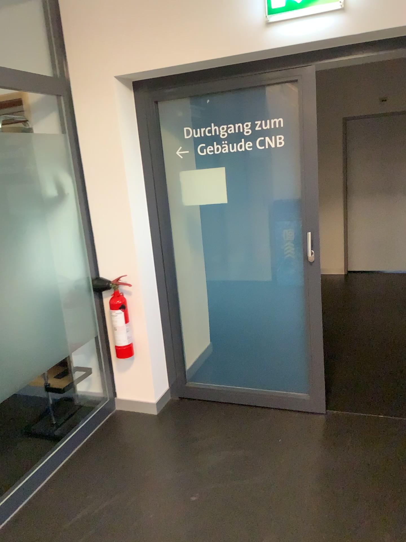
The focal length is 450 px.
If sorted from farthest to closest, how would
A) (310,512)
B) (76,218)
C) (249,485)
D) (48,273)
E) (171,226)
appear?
(171,226) > (76,218) > (48,273) > (249,485) > (310,512)

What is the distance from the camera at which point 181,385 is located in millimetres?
3080

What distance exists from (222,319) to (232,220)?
65cm

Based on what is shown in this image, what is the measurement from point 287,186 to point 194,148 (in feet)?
1.95

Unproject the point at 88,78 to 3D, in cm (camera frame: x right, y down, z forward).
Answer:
(-63, -104, 253)

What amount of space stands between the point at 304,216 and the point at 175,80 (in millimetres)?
1052

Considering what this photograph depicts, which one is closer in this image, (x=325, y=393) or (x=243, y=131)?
(x=243, y=131)

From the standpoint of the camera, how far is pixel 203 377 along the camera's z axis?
3.52 m

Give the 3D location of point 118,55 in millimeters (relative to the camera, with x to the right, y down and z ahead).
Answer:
(-450, -1128, 2432)

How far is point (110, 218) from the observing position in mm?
2705

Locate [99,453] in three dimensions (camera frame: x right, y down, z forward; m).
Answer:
(-0.58, 1.06, 2.56)

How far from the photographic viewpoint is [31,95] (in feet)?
9.15

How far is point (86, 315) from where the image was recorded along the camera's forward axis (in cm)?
294

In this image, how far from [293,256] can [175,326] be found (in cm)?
92

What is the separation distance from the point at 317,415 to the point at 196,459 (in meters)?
0.82

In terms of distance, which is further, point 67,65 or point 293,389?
point 293,389

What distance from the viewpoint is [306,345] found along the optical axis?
2715 mm

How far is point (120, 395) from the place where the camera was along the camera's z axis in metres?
2.99

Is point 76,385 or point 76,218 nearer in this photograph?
point 76,218

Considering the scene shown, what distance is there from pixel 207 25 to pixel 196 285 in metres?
1.85

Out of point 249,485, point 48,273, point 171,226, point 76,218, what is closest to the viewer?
point 249,485

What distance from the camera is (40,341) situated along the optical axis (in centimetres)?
234

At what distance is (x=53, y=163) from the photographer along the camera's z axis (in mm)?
2691
